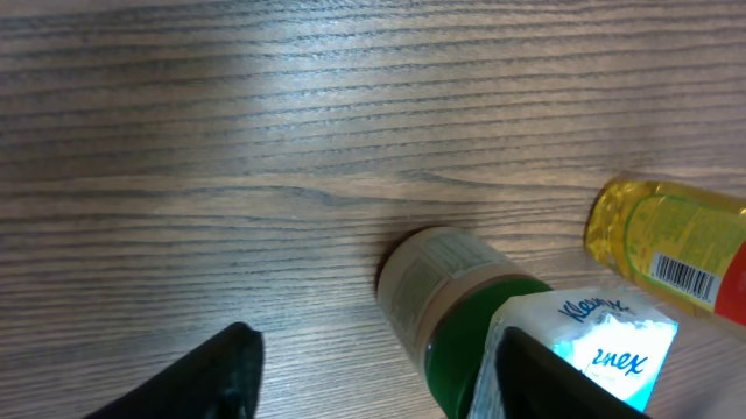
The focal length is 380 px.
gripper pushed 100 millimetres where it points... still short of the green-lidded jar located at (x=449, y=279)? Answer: No
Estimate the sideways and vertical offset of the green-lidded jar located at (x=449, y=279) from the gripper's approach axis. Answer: Right by 3.2 centimetres and down by 2.4 centimetres
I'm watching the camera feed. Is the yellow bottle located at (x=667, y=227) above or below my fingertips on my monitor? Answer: Above
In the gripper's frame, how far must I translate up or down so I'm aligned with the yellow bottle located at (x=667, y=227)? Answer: Down by 2.4 centimetres
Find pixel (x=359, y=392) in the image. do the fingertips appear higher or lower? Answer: Higher
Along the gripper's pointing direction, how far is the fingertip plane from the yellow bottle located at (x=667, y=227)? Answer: 10.5 centimetres
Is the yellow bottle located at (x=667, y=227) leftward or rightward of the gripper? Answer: Right
